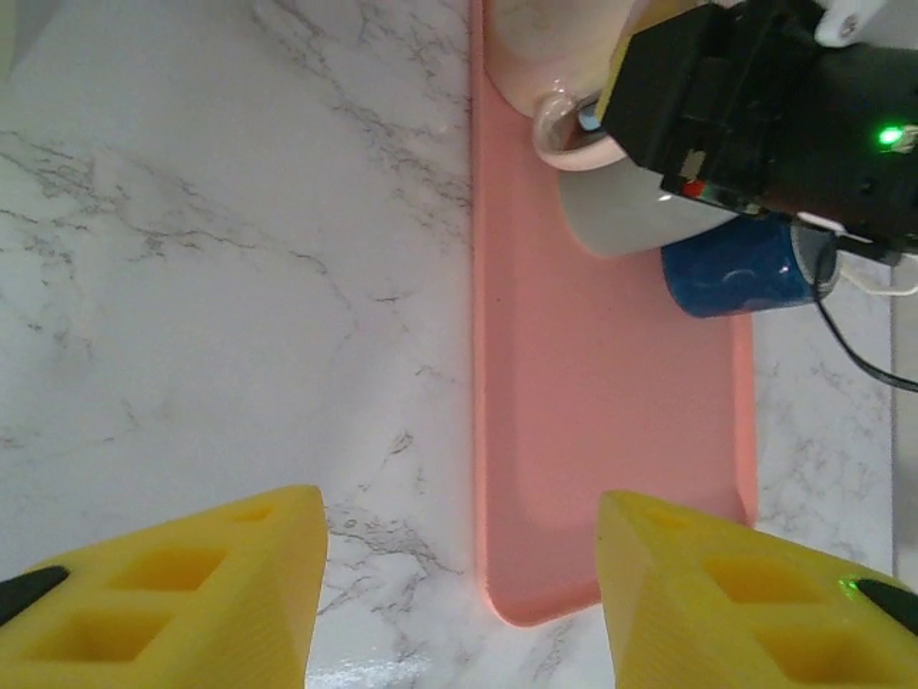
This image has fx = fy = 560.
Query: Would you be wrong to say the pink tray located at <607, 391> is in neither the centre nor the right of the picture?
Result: Yes
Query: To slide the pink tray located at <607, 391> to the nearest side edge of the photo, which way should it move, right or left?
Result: Right
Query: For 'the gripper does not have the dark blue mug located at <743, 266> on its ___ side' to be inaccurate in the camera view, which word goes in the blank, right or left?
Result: Right
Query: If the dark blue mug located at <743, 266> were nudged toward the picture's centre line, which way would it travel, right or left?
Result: Left
